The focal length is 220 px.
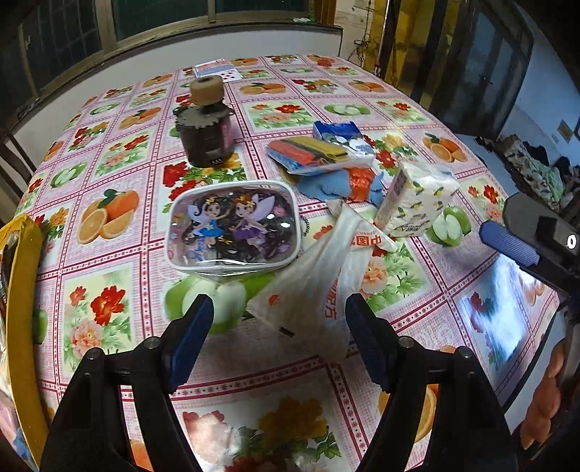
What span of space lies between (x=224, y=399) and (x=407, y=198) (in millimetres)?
186

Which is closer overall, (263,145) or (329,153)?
(329,153)

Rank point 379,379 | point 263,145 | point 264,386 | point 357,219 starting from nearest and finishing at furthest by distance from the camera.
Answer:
point 379,379 → point 264,386 → point 357,219 → point 263,145

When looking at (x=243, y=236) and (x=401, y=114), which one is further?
(x=401, y=114)

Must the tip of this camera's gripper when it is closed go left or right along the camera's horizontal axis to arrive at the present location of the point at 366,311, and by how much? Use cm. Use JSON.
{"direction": "right", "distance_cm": 4.2}

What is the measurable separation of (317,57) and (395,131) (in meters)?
0.477

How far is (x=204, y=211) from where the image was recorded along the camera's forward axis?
6.42 inches

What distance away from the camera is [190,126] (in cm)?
18.3

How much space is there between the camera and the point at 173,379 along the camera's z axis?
0.201ft

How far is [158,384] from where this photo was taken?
5.1 cm

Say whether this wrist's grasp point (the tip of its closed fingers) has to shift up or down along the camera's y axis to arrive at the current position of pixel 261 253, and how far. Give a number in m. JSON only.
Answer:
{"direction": "up", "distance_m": 0.025}

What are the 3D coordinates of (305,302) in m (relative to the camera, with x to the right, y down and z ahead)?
(0.017, 0.041, 0.137)

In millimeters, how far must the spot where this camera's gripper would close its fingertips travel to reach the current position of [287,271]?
23

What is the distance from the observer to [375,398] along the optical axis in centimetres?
11.3

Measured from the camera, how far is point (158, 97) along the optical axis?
371 millimetres

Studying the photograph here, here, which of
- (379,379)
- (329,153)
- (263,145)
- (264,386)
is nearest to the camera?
(379,379)

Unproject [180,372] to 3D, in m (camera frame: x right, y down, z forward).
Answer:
(-0.037, 0.050, 0.067)

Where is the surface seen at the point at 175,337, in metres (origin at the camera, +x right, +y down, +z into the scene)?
(-0.042, 0.040, 0.077)

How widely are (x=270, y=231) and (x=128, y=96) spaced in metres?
0.583

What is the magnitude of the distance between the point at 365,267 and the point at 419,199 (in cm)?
6.7

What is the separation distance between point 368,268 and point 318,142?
0.425 ft

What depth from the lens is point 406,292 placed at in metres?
0.159

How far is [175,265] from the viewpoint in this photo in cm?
14.2

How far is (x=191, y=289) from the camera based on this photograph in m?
0.158

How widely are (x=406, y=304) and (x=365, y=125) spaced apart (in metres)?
0.269

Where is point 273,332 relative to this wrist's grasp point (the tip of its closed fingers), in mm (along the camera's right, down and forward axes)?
(-4, 29, 13)

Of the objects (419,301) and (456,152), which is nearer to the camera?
(419,301)
